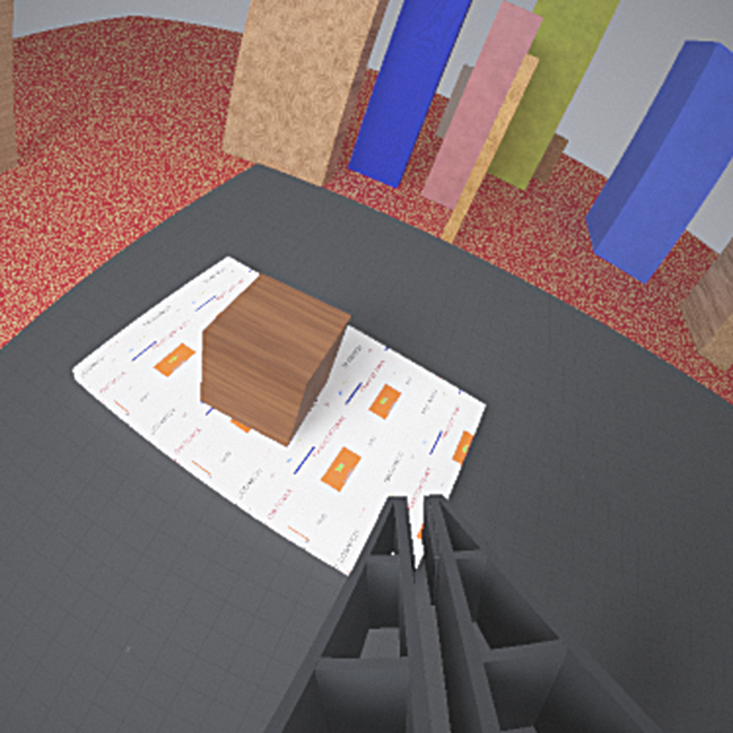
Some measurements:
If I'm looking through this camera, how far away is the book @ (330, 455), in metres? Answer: 0.235 m
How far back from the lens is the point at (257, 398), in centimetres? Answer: 21.2 cm
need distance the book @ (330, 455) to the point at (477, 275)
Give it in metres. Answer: 0.260 m
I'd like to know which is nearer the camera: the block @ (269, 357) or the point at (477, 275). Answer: the block @ (269, 357)
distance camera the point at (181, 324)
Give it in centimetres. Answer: 26.3 cm
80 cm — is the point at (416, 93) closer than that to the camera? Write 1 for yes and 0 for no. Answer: 0
